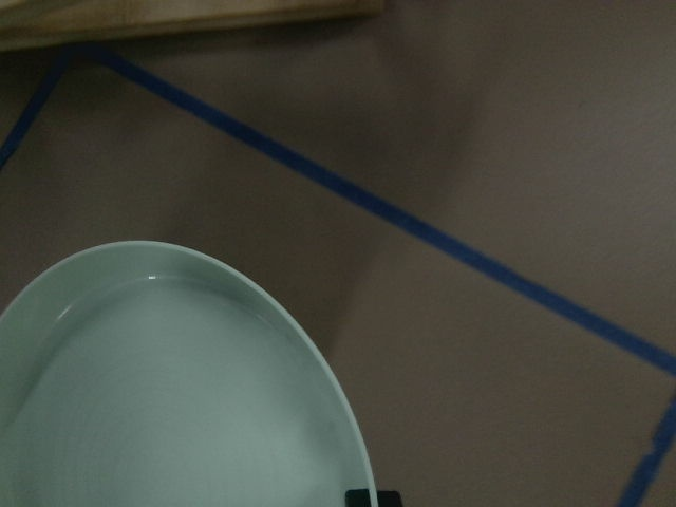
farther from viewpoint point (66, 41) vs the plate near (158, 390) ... point (66, 41)
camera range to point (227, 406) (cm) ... 18
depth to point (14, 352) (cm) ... 20
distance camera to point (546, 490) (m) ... 0.24
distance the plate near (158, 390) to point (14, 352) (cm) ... 7
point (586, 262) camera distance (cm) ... 25
